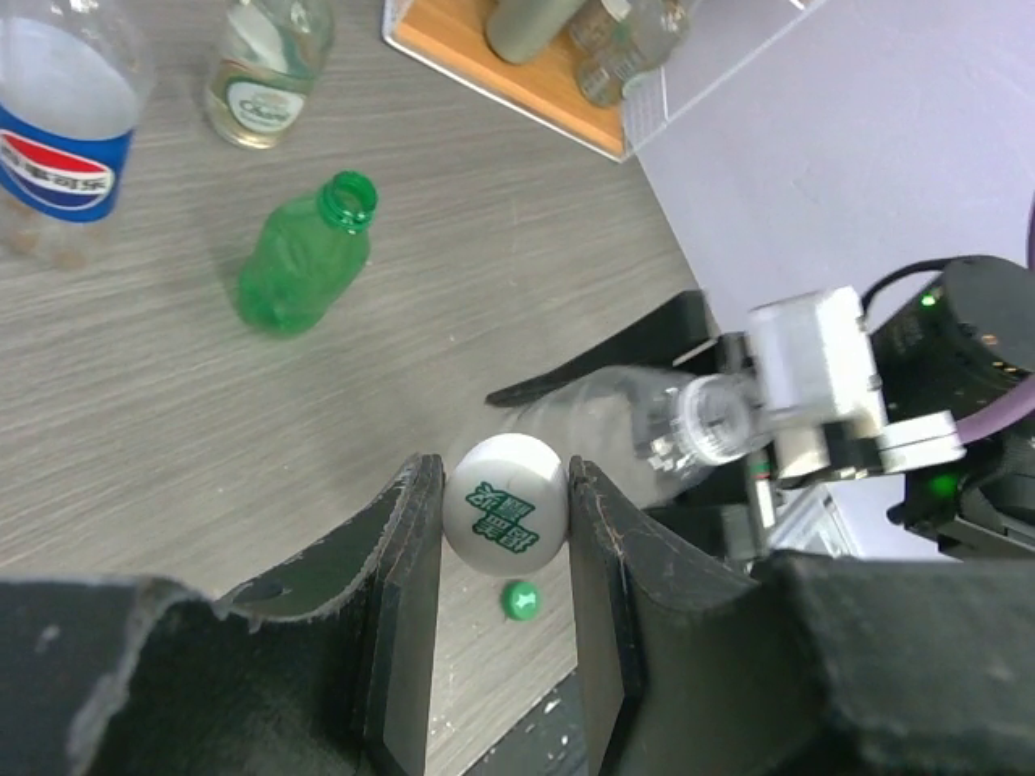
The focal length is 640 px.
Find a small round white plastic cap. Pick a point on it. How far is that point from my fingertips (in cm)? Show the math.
Where the fingertips would meet: pixel (504, 469), depth ~ 14.9 cm
Small round white plastic cap: pixel (505, 505), depth ~ 13.8 cm
Ahead = object depth - fingertip depth = 13.8 - 14.9 = -1.1 cm
Right of the fingertips ~ 0.0 cm
Down from the fingertips ~ 0.6 cm
Distance = sqrt(ahead**2 + right**2 + down**2) = sqrt((-1.1)**2 + 0.0**2 + 0.6**2) = 1.3 cm
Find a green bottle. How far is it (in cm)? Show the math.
Pixel: (314, 241)
Edges: (263, 228), (357, 275)
Size in pixels = sqrt((357 - 263)**2 + (275 - 228)**2) = 105 px
Actual size ~ 5.9 cm
Depth = focal length * actual size / size in pixels = 640 * 5.9 / 105 = 36.0 cm
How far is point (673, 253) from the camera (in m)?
0.767
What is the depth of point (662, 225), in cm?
76.9
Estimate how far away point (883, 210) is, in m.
0.644
